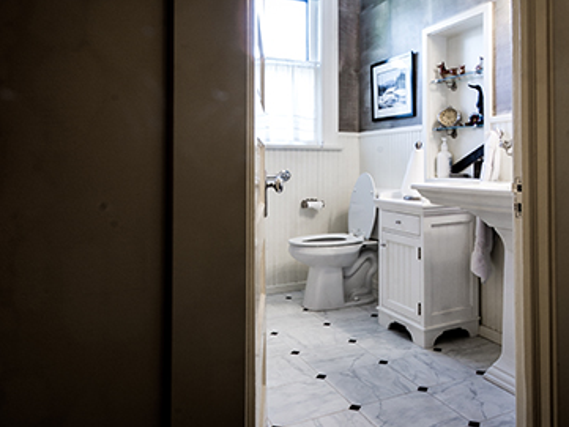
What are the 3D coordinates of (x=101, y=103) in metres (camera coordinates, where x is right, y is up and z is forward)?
(-0.28, 0.18, 0.75)

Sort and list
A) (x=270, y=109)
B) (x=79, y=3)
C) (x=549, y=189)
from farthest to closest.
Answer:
(x=270, y=109) → (x=549, y=189) → (x=79, y=3)

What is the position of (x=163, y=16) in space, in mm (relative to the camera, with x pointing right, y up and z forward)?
(-200, 327, 770)

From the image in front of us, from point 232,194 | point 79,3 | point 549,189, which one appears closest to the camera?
point 79,3

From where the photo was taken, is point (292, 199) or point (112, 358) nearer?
point (112, 358)

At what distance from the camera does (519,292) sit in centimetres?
150

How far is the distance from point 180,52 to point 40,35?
8.1 inches

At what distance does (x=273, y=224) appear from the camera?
3.69 metres

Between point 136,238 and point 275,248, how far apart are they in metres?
2.93

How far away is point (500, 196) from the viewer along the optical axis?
6.53 ft

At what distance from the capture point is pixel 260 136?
1.15 meters

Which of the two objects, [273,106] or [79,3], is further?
[273,106]

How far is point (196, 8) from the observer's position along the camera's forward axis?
78cm

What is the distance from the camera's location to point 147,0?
0.76m

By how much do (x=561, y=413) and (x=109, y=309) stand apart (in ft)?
4.22

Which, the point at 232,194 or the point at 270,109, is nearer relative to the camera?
the point at 232,194

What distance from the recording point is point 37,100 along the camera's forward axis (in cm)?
71

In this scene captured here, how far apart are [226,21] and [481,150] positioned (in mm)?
2404

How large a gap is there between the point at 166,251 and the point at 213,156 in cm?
17

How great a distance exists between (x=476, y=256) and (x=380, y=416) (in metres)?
1.05

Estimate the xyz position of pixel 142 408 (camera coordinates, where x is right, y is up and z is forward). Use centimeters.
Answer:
(-22, -30, 85)

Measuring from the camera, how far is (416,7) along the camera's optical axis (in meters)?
3.20

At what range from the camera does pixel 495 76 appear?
267cm
